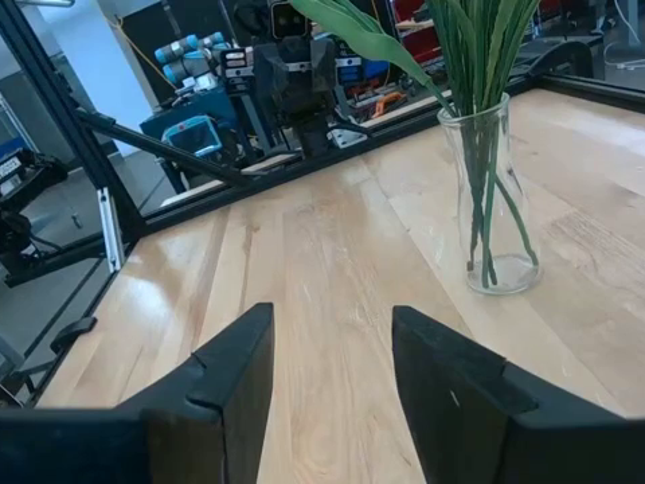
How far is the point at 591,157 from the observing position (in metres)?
0.470

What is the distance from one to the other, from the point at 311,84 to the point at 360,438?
0.449 meters

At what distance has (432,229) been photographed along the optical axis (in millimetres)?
457

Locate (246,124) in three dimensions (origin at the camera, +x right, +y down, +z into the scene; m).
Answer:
(-0.508, -0.780, 2.884)

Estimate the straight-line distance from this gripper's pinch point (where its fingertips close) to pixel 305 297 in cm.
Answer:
32.1

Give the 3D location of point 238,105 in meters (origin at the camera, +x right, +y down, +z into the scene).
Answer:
(-0.543, -0.875, 2.784)

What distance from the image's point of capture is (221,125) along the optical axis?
2.793 m

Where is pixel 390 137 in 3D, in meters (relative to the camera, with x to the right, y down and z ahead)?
(0.111, -0.173, 0.736)

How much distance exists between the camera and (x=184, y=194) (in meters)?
0.839

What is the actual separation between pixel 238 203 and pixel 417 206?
1.115 ft

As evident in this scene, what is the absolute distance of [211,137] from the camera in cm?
274.3

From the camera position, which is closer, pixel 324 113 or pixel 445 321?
pixel 445 321

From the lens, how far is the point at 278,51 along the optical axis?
21.07 inches

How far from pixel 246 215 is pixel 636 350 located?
20.69 inches

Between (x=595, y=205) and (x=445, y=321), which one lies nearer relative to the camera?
(x=445, y=321)

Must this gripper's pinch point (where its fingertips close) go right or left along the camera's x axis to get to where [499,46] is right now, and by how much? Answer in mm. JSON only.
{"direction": "right", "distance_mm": 97}

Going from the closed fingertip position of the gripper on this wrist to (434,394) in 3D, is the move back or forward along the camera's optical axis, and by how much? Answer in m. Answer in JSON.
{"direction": "back", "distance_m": 0.027}

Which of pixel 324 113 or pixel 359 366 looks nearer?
pixel 359 366

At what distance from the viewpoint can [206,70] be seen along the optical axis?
2.702 meters

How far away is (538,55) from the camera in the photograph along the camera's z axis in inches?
28.31

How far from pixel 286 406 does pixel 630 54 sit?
3.901 meters

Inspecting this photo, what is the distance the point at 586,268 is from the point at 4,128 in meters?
5.117

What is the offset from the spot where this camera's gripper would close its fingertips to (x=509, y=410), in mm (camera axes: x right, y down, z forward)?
(22, 4, -48)

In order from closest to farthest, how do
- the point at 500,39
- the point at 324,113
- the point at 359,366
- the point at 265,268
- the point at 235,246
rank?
1. the point at 500,39
2. the point at 359,366
3. the point at 265,268
4. the point at 235,246
5. the point at 324,113

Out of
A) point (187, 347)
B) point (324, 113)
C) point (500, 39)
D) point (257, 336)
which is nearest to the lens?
point (257, 336)

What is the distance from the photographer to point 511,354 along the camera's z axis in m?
0.290

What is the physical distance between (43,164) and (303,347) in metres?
0.666
